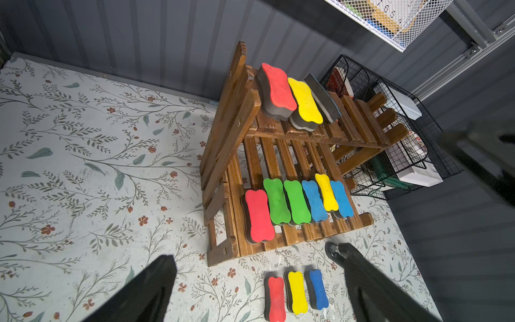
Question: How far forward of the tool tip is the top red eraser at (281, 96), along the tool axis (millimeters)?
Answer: 150 mm

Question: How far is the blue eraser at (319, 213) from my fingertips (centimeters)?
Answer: 23.7 cm

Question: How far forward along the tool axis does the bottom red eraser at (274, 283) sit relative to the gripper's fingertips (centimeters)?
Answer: 16.0 cm

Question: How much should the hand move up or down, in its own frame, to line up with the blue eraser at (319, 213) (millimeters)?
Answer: down 124 mm

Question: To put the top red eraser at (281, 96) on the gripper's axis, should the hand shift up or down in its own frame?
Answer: up

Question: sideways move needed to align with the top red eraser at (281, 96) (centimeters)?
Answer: right 2.8 cm

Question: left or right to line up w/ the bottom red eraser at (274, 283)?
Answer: right

